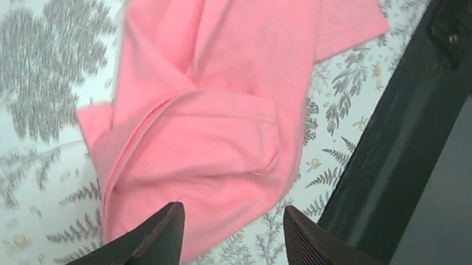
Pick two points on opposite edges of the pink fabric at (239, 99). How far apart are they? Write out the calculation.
Actual span ≈ 18.6 cm
Edges: (125, 30), (303, 138)
Apparent span = √((303 − 125)² + (138 − 30)²) = 208 px
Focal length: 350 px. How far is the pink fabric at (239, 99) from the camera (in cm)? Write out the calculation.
Depth = focal length × actual span / apparent span = 350 × 18.6 / 208 = 31.3 cm
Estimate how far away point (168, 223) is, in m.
0.119
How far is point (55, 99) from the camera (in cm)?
26.2
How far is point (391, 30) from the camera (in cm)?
38.4
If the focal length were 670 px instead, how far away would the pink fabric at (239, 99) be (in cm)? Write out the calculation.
Depth = focal length × actual span / apparent span = 670 × 18.6 / 208 = 59.9 cm
